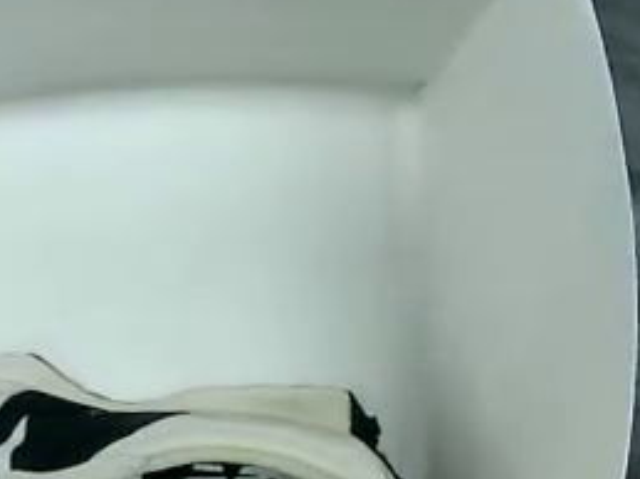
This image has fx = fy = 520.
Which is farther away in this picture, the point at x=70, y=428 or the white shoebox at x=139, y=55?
Looks like the white shoebox at x=139, y=55.
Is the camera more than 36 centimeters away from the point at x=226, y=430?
no
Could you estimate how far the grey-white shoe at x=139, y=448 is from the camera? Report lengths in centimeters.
Approximately 14.9 centimeters.
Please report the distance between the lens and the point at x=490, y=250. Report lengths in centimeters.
Roughly 19.1 centimeters from the viewpoint.
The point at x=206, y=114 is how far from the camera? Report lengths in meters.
I'd say 0.254 meters.
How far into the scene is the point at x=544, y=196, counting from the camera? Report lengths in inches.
Approximately 6.0 inches.
